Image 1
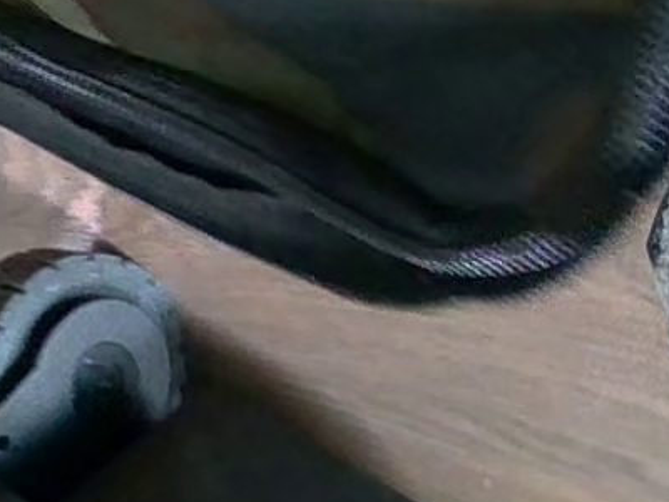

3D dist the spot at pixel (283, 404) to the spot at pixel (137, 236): 133mm.
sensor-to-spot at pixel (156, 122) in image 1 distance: 207mm.
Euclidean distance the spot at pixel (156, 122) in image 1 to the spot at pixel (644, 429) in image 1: 327mm.
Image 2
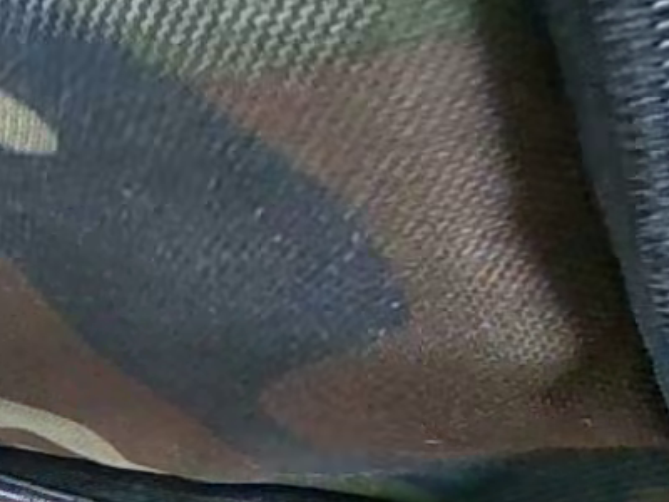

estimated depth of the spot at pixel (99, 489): 240mm.
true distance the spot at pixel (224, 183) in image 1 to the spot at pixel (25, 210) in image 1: 482mm.
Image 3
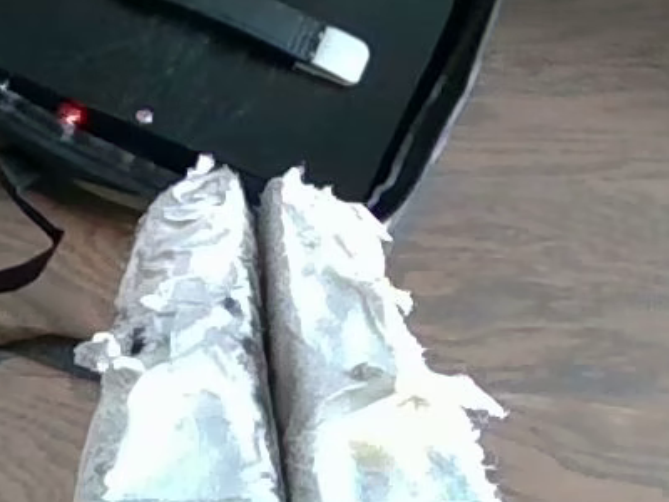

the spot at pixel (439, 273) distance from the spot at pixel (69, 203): 249mm.
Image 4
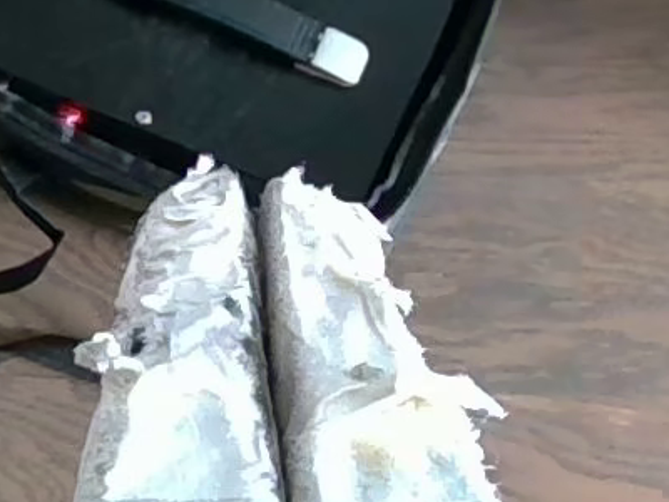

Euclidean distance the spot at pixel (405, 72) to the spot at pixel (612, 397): 263mm.
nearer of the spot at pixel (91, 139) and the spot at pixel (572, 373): The spot at pixel (91, 139).
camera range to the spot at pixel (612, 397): 727mm.
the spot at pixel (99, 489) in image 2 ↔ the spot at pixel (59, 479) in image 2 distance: 21mm.
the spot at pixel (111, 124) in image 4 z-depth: 582mm.
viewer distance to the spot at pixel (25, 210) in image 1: 652mm.
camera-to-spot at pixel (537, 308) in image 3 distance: 735mm.
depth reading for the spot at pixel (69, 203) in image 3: 703mm.
